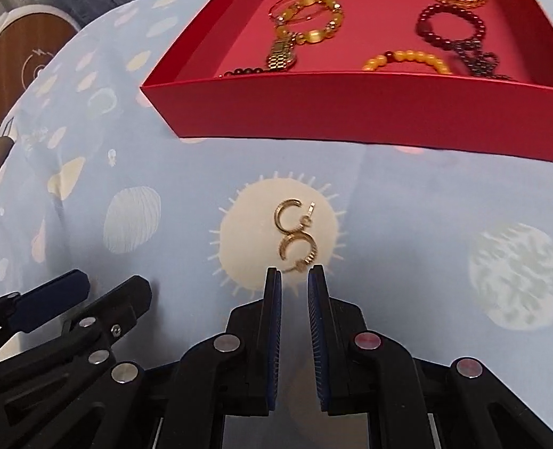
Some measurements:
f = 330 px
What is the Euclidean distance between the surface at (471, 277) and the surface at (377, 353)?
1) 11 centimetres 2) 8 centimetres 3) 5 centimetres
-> 2
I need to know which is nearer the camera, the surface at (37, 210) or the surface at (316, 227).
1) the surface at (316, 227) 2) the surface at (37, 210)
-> 1
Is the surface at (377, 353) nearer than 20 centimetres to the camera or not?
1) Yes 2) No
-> 1
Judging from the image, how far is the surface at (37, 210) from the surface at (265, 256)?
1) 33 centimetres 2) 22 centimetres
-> 2
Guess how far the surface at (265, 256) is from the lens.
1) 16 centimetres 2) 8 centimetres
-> 1
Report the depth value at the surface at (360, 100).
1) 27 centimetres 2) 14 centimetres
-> 2
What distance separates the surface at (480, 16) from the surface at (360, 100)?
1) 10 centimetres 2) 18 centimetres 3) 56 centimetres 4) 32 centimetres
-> 2
